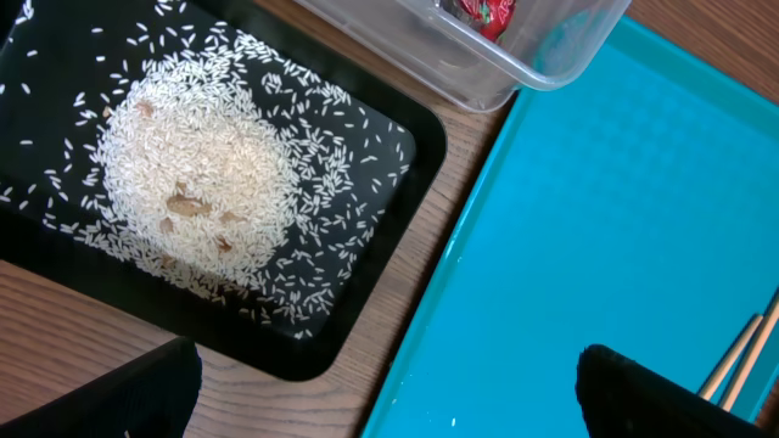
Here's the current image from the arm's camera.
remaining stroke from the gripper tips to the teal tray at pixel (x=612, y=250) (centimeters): 19.0
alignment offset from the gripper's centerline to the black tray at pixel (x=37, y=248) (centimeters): left 21.3 and down 4.7
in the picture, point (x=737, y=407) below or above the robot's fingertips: below
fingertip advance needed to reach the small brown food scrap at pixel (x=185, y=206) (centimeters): 15.9
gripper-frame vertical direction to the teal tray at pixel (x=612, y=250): down
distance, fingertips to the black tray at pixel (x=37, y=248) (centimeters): 25.5
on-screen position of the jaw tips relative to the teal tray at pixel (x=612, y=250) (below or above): below
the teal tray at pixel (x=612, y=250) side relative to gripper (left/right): right
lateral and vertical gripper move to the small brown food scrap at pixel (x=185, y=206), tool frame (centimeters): left 13.1 and down 3.1
